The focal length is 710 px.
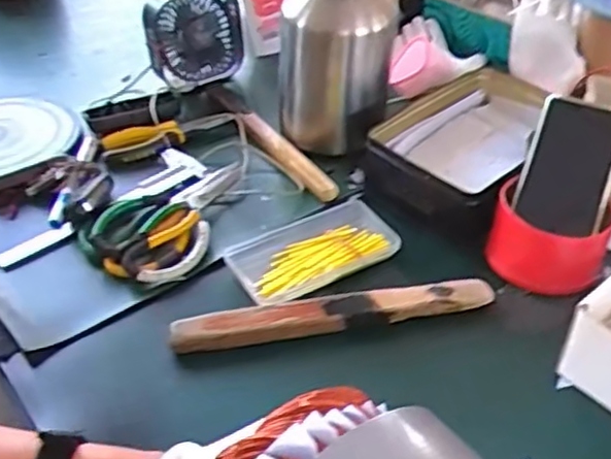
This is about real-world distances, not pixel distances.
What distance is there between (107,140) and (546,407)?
542 mm

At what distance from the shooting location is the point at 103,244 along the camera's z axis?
66.1 centimetres

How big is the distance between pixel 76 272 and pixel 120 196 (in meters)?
0.115

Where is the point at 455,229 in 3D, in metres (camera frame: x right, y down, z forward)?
(0.142, 0.000, 0.666)

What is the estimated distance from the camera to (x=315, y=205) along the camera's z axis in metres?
0.726

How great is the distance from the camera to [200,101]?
90.7 centimetres

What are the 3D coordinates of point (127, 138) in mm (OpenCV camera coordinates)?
(-202, -103, 807)

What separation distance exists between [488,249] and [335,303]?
0.157 metres

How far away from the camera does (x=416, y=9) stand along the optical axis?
97.9cm

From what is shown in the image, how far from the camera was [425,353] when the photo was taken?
611mm

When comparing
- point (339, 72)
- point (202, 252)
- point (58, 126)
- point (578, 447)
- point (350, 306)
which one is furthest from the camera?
point (58, 126)

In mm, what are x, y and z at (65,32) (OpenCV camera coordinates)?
(-362, -297, 1080)

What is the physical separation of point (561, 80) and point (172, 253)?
51.4 centimetres

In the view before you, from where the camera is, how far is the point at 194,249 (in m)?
0.669

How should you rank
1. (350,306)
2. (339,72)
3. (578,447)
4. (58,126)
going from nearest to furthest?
(578,447), (350,306), (339,72), (58,126)

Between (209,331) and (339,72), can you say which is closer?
(209,331)

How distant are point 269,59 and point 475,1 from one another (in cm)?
29.1

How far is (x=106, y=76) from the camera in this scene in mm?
975

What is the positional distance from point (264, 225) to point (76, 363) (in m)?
0.220

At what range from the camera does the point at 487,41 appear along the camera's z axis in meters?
0.955

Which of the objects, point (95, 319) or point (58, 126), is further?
point (58, 126)

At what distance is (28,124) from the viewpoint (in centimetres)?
83.2
